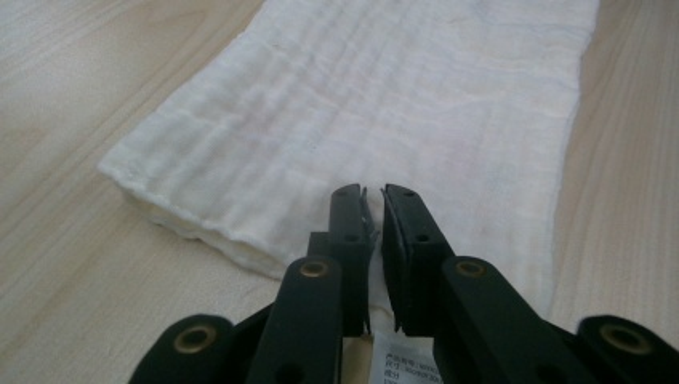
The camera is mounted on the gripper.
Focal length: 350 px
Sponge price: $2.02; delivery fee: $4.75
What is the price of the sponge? $2.02
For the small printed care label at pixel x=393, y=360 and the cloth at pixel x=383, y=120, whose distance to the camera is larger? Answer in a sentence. The cloth is the farther one.
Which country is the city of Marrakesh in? Marrakesh is in Morocco.
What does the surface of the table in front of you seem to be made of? Wood or wood-look laminate
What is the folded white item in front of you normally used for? It is normally used for wiping or drying things.
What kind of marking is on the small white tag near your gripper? Small printed dark text
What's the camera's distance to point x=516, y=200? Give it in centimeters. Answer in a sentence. Its depth is about 12.8 centimeters.
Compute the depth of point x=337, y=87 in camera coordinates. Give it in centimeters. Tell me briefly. Depth: 13.5 centimeters.
